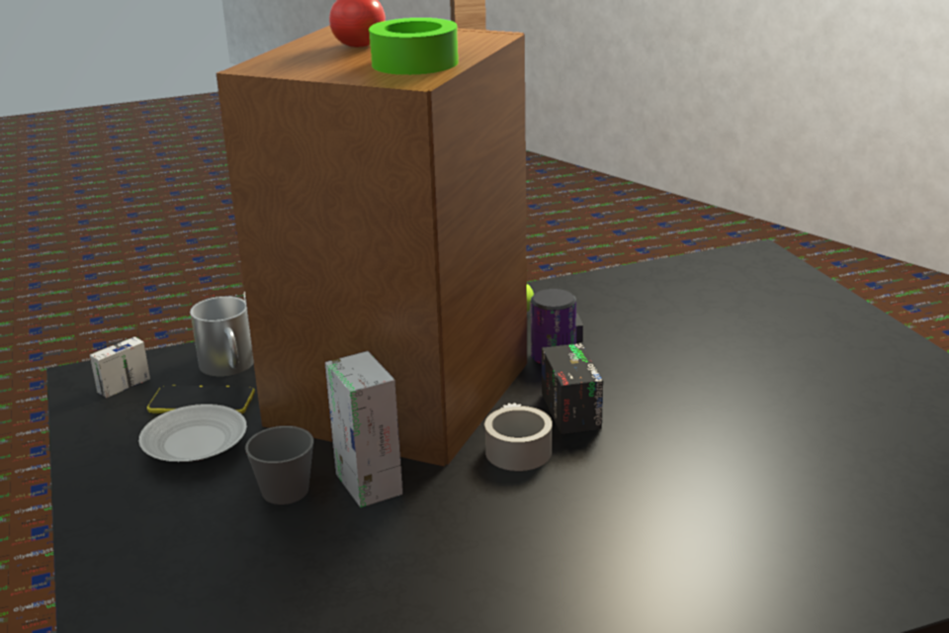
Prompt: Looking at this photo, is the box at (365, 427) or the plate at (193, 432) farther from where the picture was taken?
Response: the plate

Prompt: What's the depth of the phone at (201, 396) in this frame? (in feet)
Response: 5.9 ft

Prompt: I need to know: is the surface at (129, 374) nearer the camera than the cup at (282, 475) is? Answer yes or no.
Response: no

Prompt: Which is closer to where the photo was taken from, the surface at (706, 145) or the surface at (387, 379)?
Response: the surface at (387, 379)

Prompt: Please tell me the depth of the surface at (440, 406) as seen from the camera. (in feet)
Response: 5.1 ft

